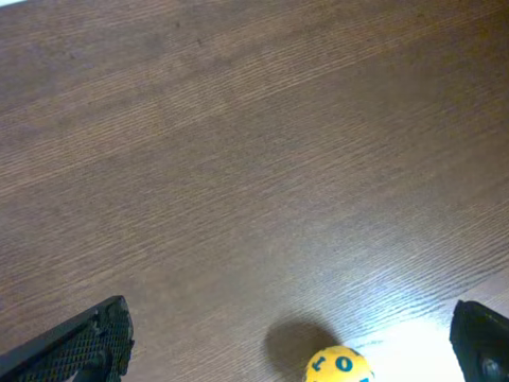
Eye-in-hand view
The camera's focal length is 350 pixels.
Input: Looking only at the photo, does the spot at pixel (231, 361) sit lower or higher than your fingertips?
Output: lower
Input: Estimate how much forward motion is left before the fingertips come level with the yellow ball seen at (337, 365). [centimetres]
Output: around 13 centimetres
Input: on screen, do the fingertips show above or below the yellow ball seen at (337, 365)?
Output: above
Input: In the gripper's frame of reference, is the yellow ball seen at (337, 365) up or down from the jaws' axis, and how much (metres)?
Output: 0.18 metres down
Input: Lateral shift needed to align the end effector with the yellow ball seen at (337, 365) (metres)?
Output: 0.03 metres right
